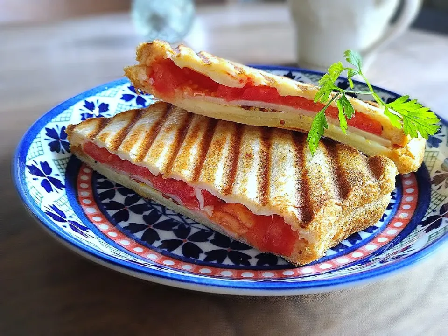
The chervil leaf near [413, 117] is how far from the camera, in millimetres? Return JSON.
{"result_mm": 274}
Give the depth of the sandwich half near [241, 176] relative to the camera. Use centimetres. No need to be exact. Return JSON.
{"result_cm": 27}
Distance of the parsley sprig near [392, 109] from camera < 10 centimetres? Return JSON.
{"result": false}
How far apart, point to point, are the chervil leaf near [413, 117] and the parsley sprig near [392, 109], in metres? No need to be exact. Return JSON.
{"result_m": 0.01}
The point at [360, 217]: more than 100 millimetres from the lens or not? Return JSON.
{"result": true}
